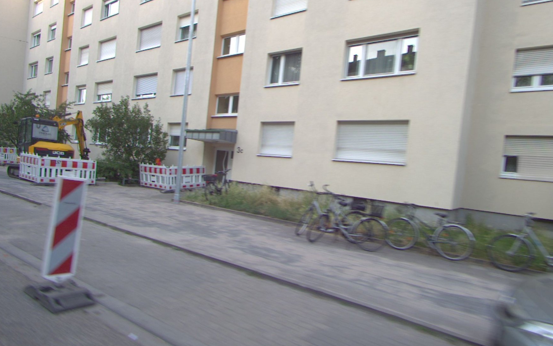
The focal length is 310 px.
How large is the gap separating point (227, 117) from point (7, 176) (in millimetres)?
10588

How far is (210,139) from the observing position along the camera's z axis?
13.6 m

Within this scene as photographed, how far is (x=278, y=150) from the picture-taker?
12.9 metres

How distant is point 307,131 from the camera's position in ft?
39.2

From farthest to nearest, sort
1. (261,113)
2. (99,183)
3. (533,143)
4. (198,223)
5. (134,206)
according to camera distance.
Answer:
(99,183)
(261,113)
(533,143)
(134,206)
(198,223)

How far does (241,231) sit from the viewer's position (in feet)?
24.3

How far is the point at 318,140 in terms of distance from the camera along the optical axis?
11685mm

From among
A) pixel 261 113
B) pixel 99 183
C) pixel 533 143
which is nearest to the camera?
pixel 533 143

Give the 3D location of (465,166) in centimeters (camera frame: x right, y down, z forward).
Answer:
(654, -23, 1086)

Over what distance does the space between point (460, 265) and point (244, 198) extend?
259 inches

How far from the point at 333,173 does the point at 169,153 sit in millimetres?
9627

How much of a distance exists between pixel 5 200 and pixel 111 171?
5.81 metres

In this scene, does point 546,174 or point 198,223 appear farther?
point 546,174

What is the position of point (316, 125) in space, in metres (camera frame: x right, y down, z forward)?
(1.49, -1.72, 11.79)

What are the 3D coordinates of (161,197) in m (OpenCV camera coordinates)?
(-4.62, 0.92, 12.55)

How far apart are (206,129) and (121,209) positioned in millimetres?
7290

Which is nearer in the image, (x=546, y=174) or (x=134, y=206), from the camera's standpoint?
(x=134, y=206)

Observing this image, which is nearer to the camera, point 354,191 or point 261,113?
point 354,191

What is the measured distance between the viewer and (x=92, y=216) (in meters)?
7.44

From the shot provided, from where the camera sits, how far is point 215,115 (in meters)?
15.6

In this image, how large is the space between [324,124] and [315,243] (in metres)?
5.82

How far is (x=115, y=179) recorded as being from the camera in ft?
48.8

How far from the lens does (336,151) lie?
1141cm
